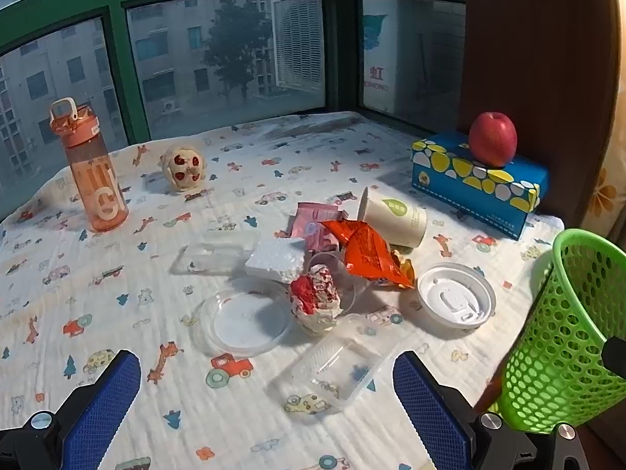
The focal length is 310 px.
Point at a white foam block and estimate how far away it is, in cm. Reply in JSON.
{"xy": [277, 259], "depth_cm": 34.3}
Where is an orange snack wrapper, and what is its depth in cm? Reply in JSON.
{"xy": [368, 256], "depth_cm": 28.6}
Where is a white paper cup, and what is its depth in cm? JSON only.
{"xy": [399, 219], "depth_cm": 35.2}
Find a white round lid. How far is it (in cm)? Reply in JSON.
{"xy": [456, 293], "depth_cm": 30.9}
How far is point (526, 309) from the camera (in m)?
0.270
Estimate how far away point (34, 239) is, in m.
0.503
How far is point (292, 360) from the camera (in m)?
0.282
